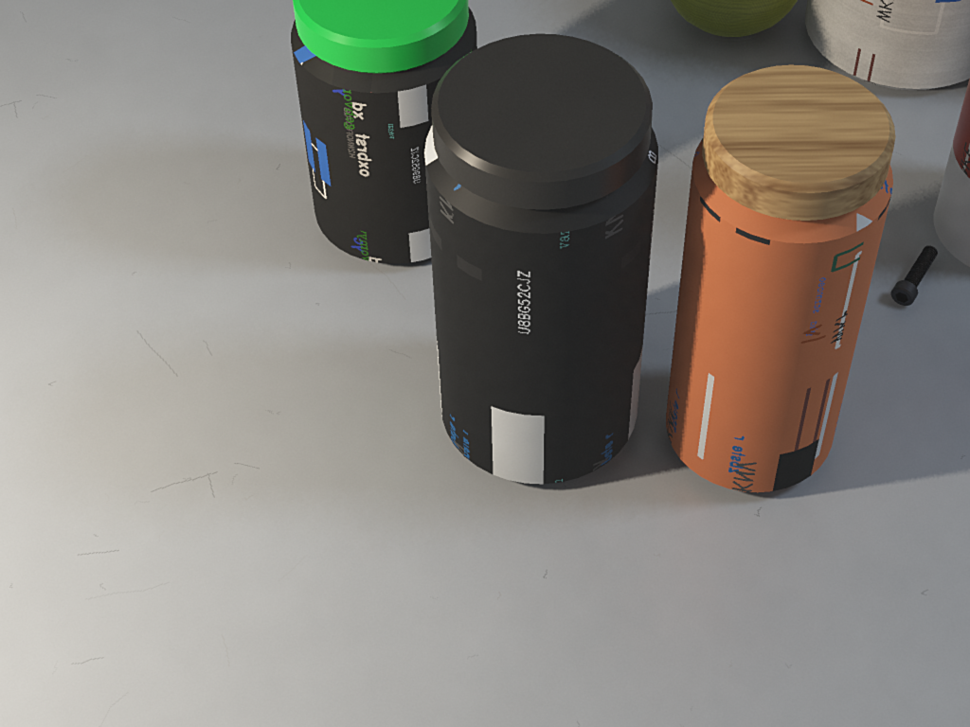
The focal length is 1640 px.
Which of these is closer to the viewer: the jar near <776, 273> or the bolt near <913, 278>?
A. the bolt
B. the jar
B
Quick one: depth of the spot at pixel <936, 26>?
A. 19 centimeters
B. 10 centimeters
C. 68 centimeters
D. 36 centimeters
C
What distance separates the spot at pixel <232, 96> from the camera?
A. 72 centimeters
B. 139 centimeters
A
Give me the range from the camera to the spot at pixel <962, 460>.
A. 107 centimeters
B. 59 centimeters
B
